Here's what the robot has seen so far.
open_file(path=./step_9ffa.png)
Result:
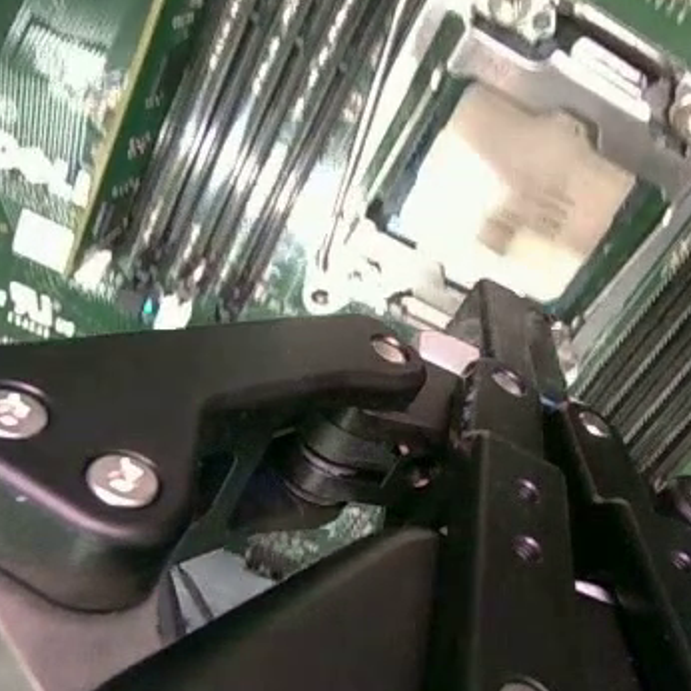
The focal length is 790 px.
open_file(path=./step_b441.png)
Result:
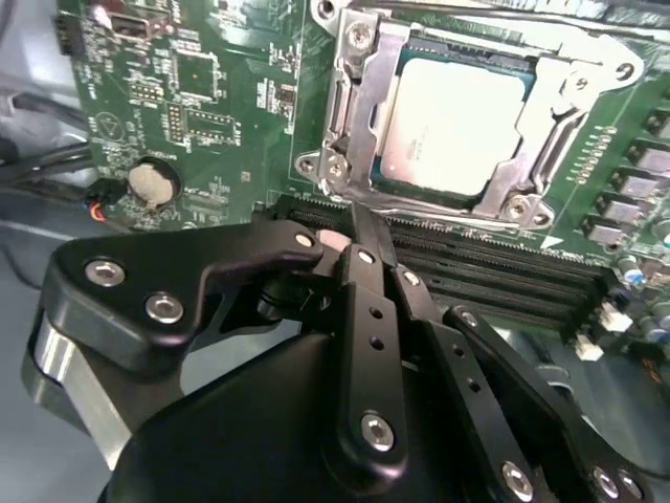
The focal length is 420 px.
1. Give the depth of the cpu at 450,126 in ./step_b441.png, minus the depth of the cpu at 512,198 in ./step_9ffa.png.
-0.040 metres
